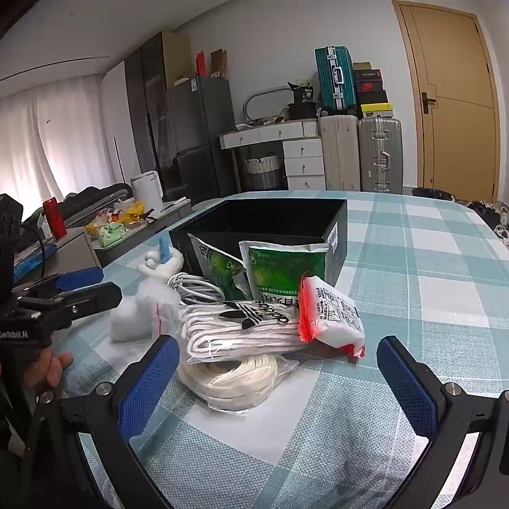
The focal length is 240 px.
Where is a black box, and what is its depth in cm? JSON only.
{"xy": [289, 221], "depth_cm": 31.1}
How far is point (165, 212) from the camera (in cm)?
105.4
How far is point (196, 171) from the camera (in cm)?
229.2
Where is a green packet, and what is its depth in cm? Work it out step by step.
Pixel: (277, 267)
Endpoints: (247, 272), (325, 274)
Apparent span = √((325 - 247)² + (274 - 272)²) = 78 px
Actual span ≈ 6.9 cm
Depth = focal length × actual span / apparent span = 240 × 6.9 / 78 = 21.2 cm
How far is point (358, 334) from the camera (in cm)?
15.4
